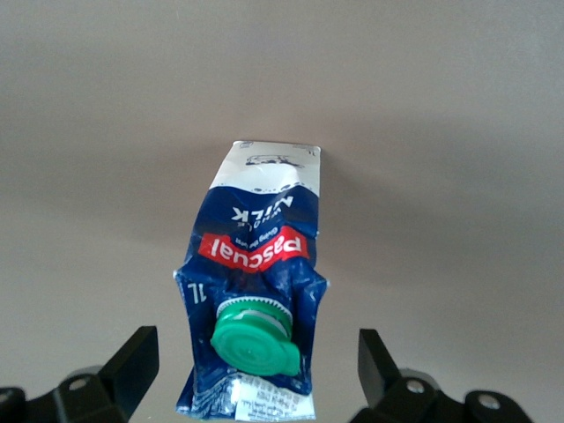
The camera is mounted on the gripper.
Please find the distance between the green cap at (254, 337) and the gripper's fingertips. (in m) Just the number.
0.041
